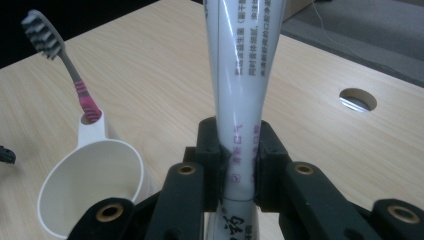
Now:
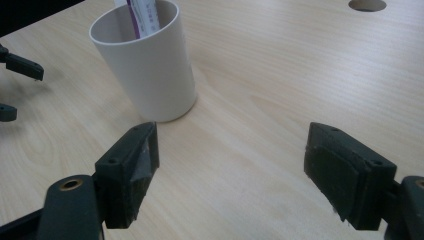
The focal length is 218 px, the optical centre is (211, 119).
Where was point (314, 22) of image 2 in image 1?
[303, 117]
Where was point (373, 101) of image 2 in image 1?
out of view
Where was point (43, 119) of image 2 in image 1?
[1, 218]
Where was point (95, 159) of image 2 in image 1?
out of view
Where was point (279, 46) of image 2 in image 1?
hidden
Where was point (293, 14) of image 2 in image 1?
[283, 100]
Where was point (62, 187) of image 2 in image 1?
on the gripper
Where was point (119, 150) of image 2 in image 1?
on the gripper
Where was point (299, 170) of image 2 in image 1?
out of view
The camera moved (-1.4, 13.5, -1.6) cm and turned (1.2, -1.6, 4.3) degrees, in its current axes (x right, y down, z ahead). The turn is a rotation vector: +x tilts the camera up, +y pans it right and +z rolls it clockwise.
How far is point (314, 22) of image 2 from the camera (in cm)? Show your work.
Same point in image 1: (303, 117)
Lens distortion: small
Corrected for the turn = (303, 117) rotated by (-1.2, 1.6, -4.3) degrees = (310, 114)
Shift in y = 114 − 22 = 92 px
Pixels from centre = 114 − 119 = -5 px
Depth = (focal length × move down − pixels from centre × move ahead) ÷ shift = (218 × 13.5 − (-5) × (-1.6)) ÷ 92 = (2943 − 8) ÷ 92 = 2935 ÷ 92 = 31.9 cm
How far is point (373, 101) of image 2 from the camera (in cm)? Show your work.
Same point in image 1: out of view, so can't triangulate
Depth by eye ≈ 21.1 cm
